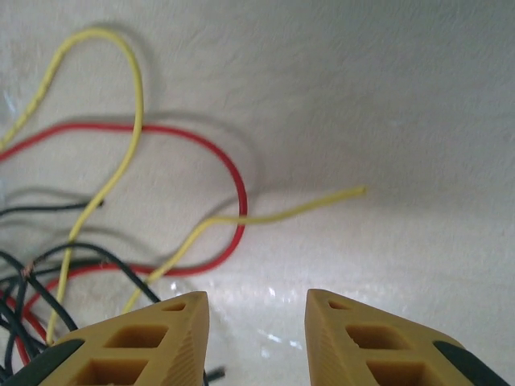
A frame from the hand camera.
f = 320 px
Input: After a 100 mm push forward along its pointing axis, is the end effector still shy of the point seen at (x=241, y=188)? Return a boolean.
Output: False
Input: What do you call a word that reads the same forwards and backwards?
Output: It is called a palindrome.
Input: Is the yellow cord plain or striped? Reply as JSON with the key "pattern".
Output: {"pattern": "plain"}
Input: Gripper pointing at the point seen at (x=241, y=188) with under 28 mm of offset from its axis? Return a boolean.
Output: True
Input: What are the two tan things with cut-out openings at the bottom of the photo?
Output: Gripper fingers
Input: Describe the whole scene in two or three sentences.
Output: Several thin, flexible cords in yellow, red and dark colours lie loosely on a pale, slightly shiny surface, tangled together towards the lower left. One yellow cord end reaches out to the right, and most of the right side of the surface is bare. Two tan gripper fingers with cut-out openings come in from the bottom edge.
